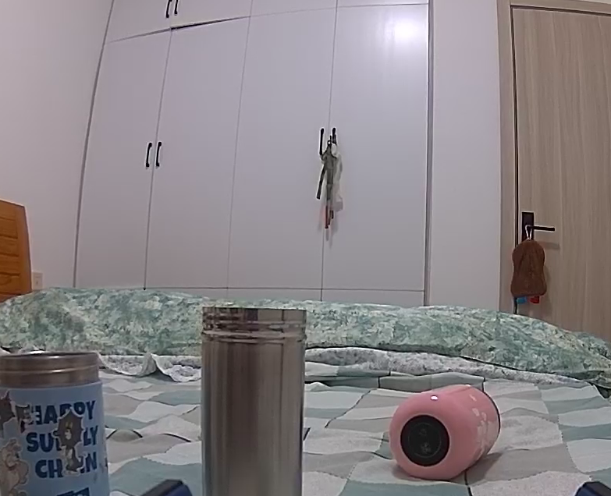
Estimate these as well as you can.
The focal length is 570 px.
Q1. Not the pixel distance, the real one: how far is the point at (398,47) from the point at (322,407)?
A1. Looks like 2.06 m.

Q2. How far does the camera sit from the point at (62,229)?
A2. Around 2.72 m.

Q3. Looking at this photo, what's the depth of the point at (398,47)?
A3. Estimated at 2.52 m.

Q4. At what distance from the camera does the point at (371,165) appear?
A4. The camera is 2.46 m from the point at (371,165).

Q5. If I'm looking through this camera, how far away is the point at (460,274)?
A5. Maybe 2.31 m.

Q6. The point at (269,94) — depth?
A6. 2.63 m.

